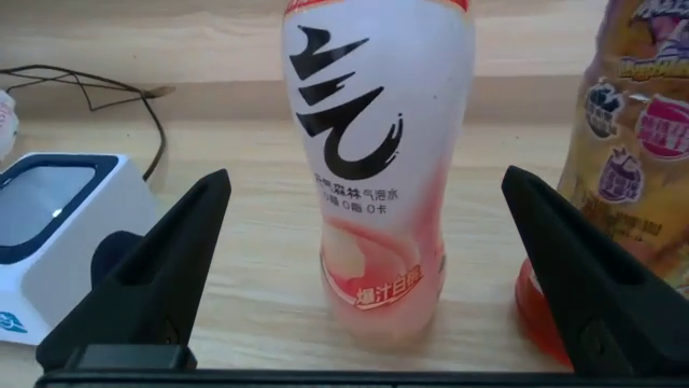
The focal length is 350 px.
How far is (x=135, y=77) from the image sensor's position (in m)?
0.574

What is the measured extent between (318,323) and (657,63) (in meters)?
0.188

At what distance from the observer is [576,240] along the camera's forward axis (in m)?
0.087

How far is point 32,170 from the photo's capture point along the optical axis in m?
0.246

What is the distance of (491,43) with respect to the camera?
1.381 ft

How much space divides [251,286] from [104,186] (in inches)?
4.56

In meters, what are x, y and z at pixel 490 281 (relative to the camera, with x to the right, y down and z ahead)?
(0.091, 0.054, 0.216)

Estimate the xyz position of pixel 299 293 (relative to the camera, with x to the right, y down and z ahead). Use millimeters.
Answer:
(-27, 63, 223)

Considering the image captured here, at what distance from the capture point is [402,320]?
171 millimetres

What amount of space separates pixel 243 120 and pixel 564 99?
369 millimetres

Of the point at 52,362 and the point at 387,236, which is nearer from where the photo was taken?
the point at 52,362

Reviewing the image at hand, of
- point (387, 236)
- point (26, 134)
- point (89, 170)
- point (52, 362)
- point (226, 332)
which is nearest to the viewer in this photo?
point (52, 362)

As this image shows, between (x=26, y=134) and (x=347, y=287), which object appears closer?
(x=347, y=287)

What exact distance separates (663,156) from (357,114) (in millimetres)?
95

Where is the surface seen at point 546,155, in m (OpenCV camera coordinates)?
(0.180, -0.035, 0.308)

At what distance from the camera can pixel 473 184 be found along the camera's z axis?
0.287m

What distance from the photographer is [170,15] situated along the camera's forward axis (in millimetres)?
499

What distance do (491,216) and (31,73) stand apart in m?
0.765

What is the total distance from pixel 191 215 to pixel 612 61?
137 mm

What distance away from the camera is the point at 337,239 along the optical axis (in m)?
0.149

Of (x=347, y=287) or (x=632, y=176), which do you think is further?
(x=347, y=287)

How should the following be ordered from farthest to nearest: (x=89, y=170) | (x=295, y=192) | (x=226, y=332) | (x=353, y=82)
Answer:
(x=295, y=192), (x=89, y=170), (x=226, y=332), (x=353, y=82)

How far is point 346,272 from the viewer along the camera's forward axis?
157mm
